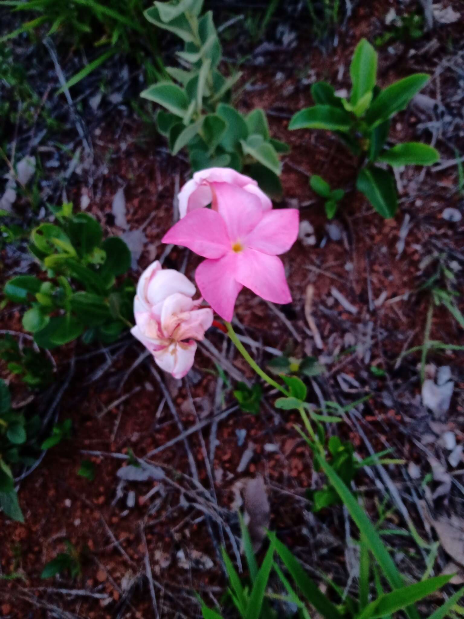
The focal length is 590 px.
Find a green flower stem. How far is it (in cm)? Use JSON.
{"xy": [252, 361], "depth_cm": 29.8}
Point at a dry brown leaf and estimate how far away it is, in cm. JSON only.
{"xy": [256, 510], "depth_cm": 36.9}
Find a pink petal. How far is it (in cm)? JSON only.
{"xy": [200, 233], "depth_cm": 27.1}
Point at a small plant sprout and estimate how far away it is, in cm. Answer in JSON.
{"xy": [368, 125], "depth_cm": 39.2}
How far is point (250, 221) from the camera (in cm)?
28.2
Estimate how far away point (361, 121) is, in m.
0.39
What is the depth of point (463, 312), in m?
0.39
